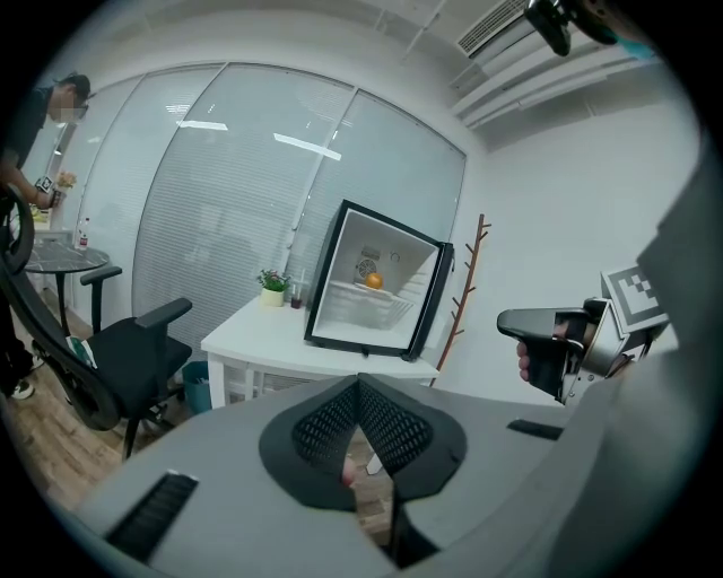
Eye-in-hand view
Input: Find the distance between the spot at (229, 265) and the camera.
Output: About 83.9cm.
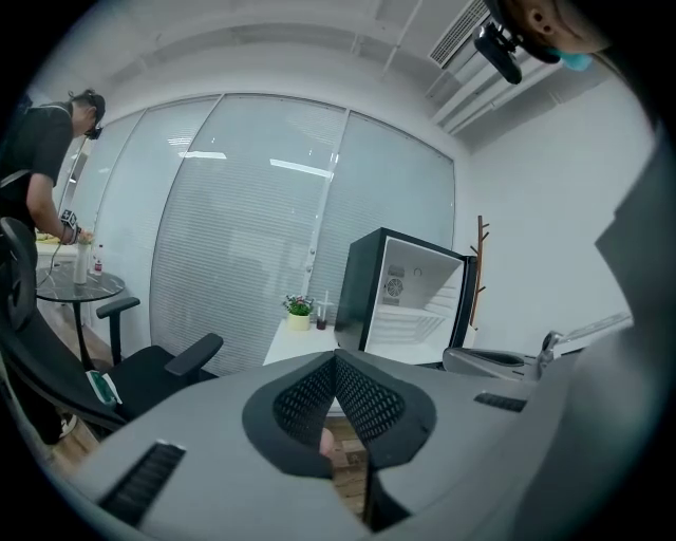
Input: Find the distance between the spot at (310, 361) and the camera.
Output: About 9.0cm.
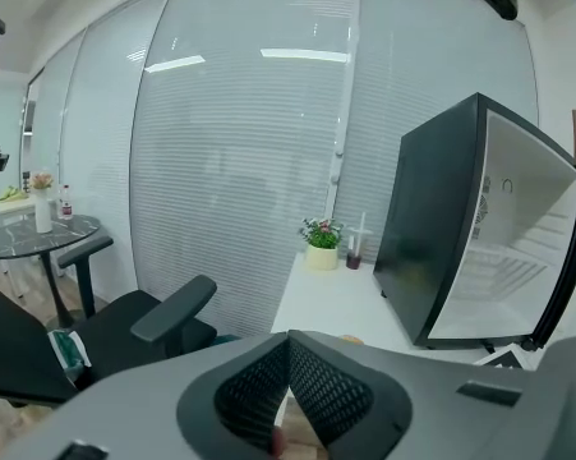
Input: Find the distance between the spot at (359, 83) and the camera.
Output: About 63.7cm.
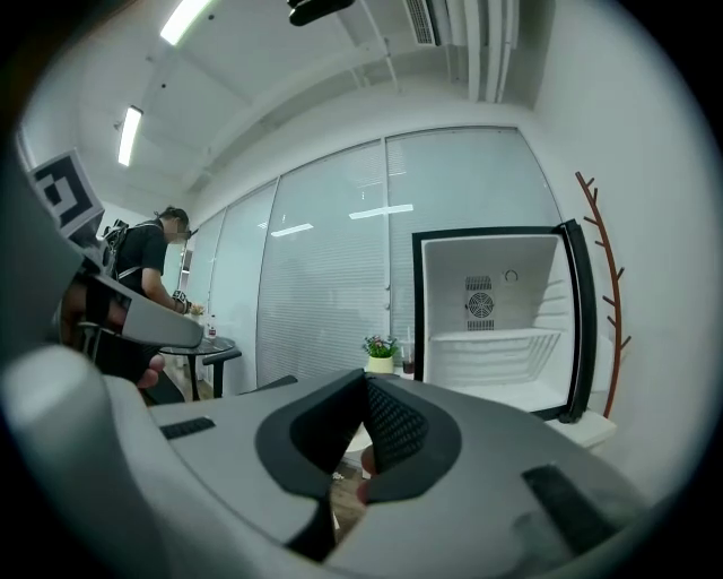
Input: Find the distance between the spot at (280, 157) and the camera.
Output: About 157.6cm.
